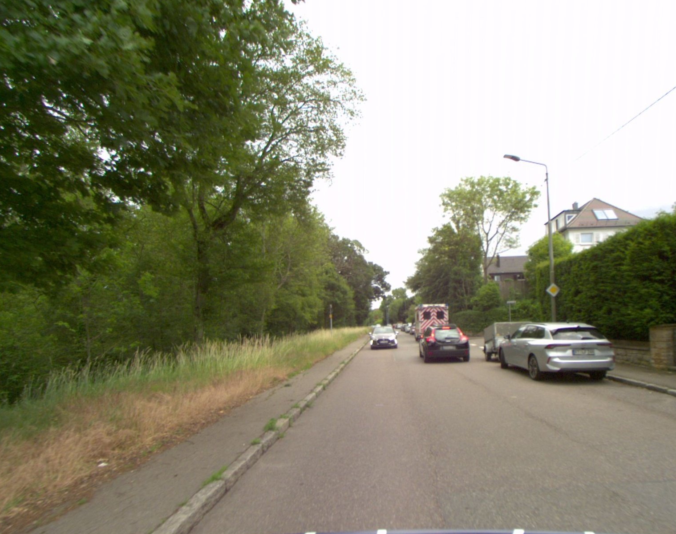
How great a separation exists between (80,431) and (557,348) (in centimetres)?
921

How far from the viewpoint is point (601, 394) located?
8.00m

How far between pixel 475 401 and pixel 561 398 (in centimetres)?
183

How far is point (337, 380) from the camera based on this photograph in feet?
40.3

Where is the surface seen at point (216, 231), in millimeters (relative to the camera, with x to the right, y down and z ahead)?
(-4262, -1184, 15738)

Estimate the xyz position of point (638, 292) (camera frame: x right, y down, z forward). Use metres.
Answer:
(8.04, 0.63, 9.93)

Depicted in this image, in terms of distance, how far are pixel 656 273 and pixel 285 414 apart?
9.67m

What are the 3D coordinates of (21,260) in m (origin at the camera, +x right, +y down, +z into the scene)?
(-4.02, -0.03, 5.83)

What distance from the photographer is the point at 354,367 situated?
1567 centimetres

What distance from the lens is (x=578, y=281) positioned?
44.4 feet

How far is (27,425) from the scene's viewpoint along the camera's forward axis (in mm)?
6209

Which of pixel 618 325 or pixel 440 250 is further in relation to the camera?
pixel 440 250

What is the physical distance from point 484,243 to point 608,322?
31159 mm

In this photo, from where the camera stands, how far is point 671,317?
9242mm

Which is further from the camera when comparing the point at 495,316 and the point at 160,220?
the point at 495,316

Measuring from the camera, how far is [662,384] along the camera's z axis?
8107 millimetres

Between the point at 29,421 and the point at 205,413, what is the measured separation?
9.74ft

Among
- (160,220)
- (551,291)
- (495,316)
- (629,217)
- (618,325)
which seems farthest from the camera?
(629,217)

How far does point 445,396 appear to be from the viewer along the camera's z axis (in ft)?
28.5

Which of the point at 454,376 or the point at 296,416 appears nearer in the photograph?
the point at 296,416

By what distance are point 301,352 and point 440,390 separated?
35.4 feet

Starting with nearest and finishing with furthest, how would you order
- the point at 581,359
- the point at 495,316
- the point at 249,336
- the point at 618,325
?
the point at 581,359
the point at 618,325
the point at 249,336
the point at 495,316

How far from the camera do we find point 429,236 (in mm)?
44998
